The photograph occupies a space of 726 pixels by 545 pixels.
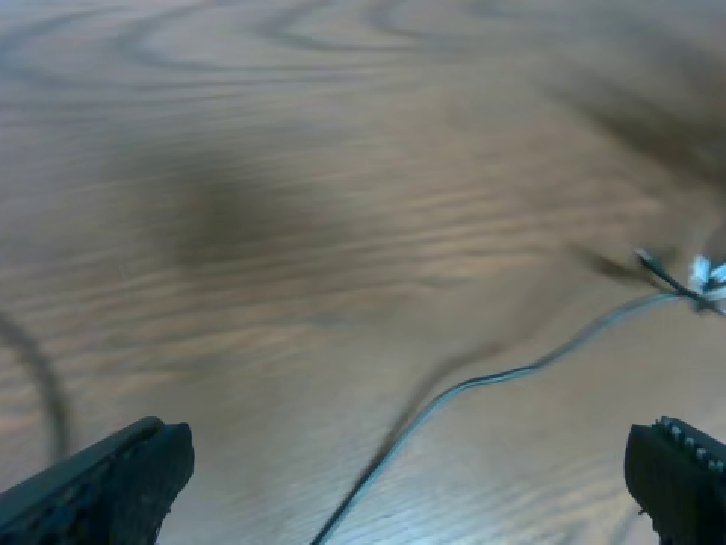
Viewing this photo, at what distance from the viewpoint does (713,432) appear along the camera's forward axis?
13.59 inches

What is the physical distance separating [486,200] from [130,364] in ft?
0.896

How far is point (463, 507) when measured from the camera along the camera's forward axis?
1.002ft

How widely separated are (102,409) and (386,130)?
0.273 m

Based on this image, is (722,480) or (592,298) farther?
(592,298)

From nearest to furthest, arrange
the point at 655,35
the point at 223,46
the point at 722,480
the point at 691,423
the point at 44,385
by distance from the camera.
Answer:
the point at 722,480 → the point at 44,385 → the point at 691,423 → the point at 223,46 → the point at 655,35

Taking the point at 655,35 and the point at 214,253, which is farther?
the point at 655,35

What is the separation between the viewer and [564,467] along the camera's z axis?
1.058 feet

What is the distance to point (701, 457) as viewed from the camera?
0.072 m

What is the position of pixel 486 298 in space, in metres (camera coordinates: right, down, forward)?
(0.091, 0.019, 0.356)

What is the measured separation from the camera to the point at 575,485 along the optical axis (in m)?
0.319

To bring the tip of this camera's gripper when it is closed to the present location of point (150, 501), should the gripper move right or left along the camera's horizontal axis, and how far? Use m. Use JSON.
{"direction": "left", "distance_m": 0.045}

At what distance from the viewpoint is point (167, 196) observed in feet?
1.143

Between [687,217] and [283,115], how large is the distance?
1.174 ft

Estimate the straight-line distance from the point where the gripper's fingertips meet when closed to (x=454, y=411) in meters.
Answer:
0.244

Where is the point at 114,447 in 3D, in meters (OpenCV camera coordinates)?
(-0.039, 0.028, 0.081)

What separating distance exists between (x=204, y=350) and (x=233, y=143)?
0.500ft

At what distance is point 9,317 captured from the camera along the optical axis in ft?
1.013

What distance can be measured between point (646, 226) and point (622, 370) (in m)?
0.133

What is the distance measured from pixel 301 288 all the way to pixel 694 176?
376mm

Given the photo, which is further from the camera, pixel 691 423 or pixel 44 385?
pixel 691 423

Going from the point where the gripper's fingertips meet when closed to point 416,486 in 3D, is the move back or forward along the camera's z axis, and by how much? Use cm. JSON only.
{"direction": "forward", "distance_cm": 21.2}

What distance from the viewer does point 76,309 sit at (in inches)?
12.42

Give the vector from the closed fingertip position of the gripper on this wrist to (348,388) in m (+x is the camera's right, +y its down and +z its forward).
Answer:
(-0.017, 0.041, 0.226)

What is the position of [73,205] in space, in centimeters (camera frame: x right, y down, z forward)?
(-18.7, -4.4, 33.7)

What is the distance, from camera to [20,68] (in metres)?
0.365

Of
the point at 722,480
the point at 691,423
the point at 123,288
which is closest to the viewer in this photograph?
the point at 722,480
